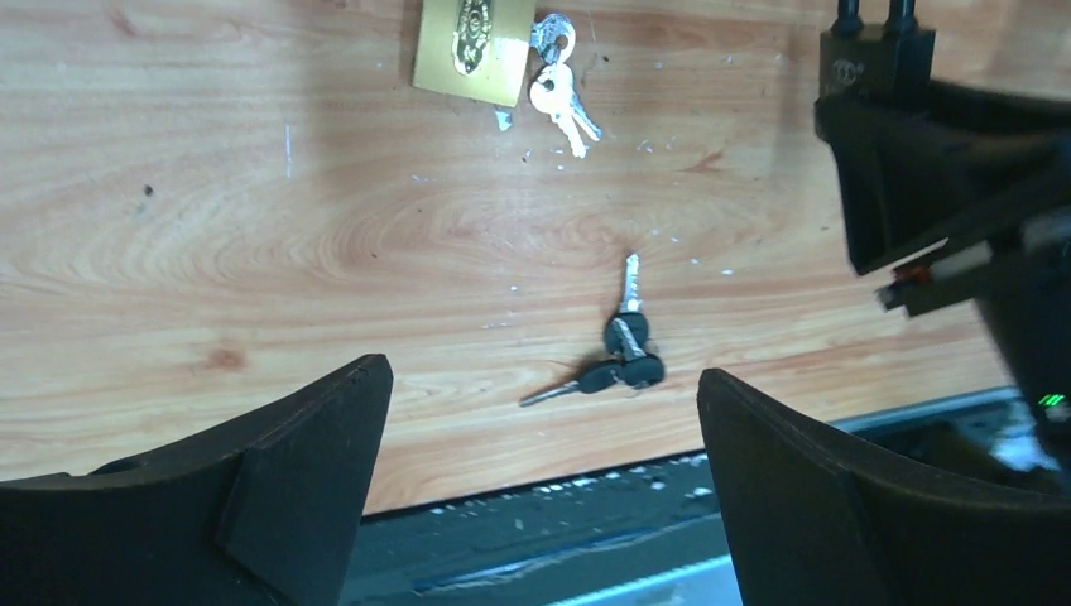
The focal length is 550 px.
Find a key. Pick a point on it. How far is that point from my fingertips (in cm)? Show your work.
Where the fingertips would meet: at (542, 376), depth ≈ 14.9 cm
Key: at (600, 375), depth ≈ 32.1 cm
Forward = object depth - fingertip depth = 32.1 - 14.9 = 17.2 cm
Right of the fingertips ≈ 3.3 cm
Down from the fingertips ≈ 2.1 cm
Distance = √(forward² + right² + down²) = √(17.2² + 3.3² + 2.1²) = 17.6 cm
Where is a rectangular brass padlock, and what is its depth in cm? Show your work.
Pixel: (474, 47)
Opposite edges: (420, 38), (527, 54)
Span in the image = √((527 - 420)² + (54 - 38)²) = 108 px
Actual span ≈ 4.3 cm
Distance from the camera = focal length × actual span / span in the image = 550 × 4.3 / 108 = 21.9 cm
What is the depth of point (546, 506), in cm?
36.9
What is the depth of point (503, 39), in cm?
22.0
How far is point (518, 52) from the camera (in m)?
0.224
